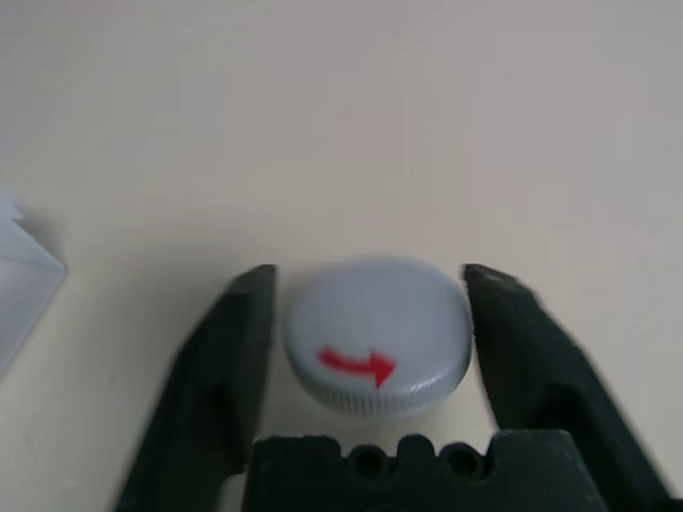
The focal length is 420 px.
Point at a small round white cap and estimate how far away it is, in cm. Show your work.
Pixel: (379, 335)
Edges: (282, 336), (472, 336)
Span in pixels = 472 − 282 = 190 px
True span ≈ 4.8 cm
Depth = focal length × true span ÷ span in pixels = 420 × 4.8 ÷ 190 = 10.6 cm
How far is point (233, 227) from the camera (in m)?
0.20
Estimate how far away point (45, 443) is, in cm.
15.7
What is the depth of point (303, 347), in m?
0.10
